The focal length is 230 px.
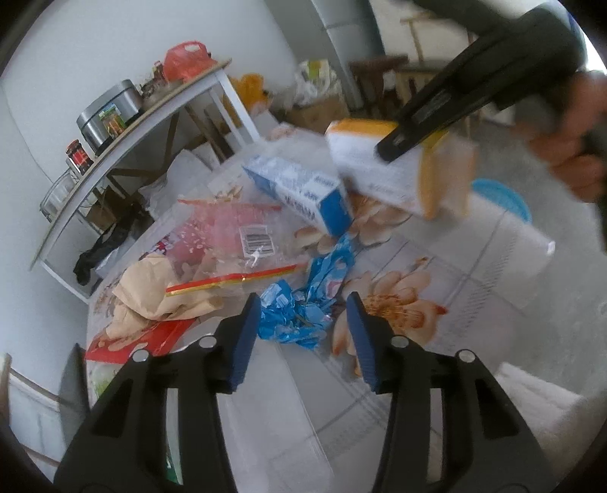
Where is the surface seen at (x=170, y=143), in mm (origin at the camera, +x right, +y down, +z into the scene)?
(-939, -682, 1326)

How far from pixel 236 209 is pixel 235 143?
1425 millimetres

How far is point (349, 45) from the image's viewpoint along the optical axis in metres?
1.241

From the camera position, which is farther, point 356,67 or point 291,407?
point 356,67

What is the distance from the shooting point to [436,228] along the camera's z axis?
0.183 meters

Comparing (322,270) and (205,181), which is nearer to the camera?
(322,270)

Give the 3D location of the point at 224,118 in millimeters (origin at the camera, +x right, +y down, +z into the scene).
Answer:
(-440, -676, 1103)

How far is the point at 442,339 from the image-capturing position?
125mm

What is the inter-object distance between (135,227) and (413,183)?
1178 mm

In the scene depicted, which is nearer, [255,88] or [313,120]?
[313,120]

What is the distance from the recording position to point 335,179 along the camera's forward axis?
0.206 m

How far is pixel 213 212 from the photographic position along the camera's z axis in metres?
0.238

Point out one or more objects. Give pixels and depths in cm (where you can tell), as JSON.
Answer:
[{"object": "crumpled blue wrapper", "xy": [296, 315], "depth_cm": 15.1}, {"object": "pink clear bag", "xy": [228, 235]}, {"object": "red packet", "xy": [140, 338], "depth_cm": 15.7}, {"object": "yellow box", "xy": [379, 171], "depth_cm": 18.8}, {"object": "flowered table", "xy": [436, 341], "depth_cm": 12.5}]

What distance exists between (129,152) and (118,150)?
4.374ft

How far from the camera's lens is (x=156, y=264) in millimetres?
177

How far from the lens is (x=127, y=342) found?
0.155m

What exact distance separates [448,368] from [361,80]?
1.654m

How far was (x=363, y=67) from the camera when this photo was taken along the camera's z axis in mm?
1071
